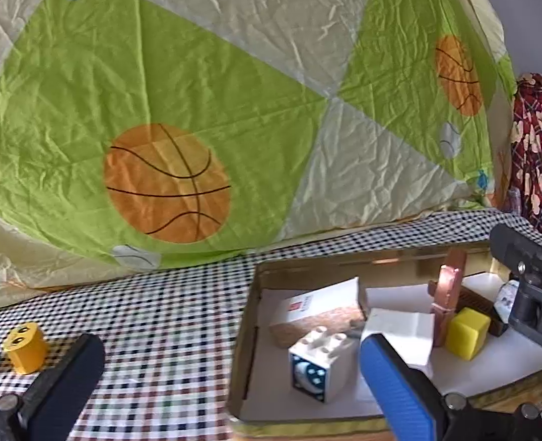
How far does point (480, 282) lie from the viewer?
28.9 centimetres

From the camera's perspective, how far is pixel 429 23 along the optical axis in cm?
43.1

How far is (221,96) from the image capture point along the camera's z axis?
363mm

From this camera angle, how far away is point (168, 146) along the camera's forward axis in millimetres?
357

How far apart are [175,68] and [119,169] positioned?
14.5 centimetres

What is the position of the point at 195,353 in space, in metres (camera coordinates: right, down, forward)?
(-0.067, 0.121, 0.256)

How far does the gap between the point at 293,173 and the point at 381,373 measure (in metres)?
0.344

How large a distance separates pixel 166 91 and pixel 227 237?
0.207m

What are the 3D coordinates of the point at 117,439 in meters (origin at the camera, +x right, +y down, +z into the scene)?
(-0.104, 0.154, 0.157)

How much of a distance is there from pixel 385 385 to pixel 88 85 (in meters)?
0.404

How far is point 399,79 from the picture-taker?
0.435 meters

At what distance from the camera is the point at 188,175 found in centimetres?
37.3

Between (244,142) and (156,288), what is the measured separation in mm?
221

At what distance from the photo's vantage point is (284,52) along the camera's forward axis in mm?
374

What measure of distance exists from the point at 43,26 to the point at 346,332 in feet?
1.585

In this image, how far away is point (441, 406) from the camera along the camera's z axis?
6.3cm

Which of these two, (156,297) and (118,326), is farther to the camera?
(156,297)

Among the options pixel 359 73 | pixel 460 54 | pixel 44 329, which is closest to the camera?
pixel 44 329

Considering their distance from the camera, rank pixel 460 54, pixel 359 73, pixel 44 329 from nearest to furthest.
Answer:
1. pixel 44 329
2. pixel 359 73
3. pixel 460 54

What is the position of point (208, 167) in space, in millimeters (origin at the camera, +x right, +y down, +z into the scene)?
(-77, -67, 379)

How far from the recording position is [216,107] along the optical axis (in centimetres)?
36.4

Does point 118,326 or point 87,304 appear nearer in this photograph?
point 118,326
